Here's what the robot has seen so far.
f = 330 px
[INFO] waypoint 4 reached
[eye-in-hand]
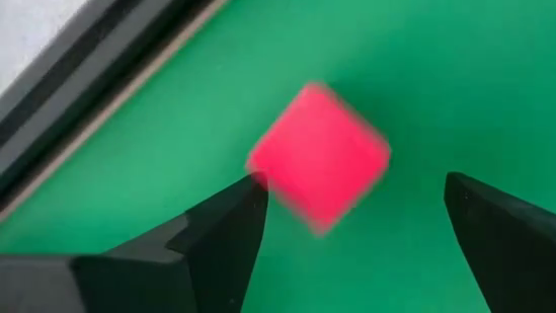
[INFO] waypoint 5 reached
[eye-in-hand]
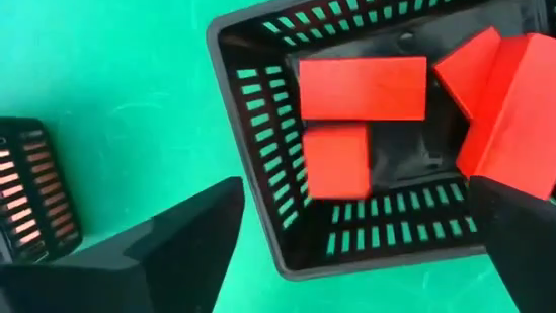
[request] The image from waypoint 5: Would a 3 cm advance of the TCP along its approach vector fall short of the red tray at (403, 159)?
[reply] Yep
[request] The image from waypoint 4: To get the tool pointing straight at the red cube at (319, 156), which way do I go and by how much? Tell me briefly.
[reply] 1.2 cm to the left and 1.6 cm up, then it's aligned.
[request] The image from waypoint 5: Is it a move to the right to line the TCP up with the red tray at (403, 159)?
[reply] Yep
